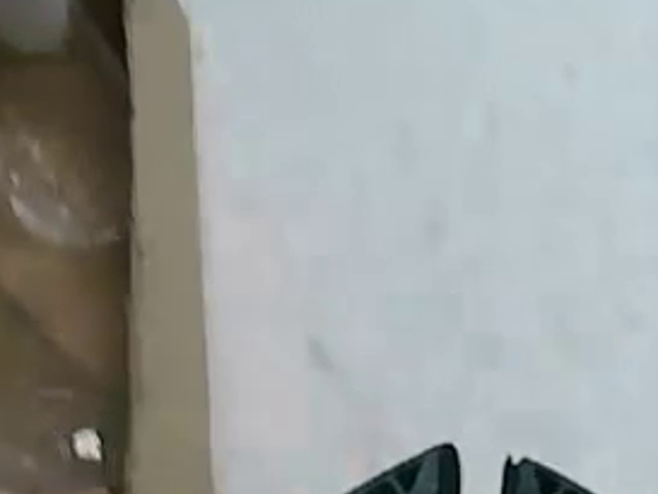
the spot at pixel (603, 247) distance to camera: 27.5 cm
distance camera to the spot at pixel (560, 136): 29.6 cm
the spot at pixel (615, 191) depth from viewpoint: 28.3 cm
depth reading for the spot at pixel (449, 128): 30.5 cm
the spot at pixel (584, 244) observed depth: 27.7 cm
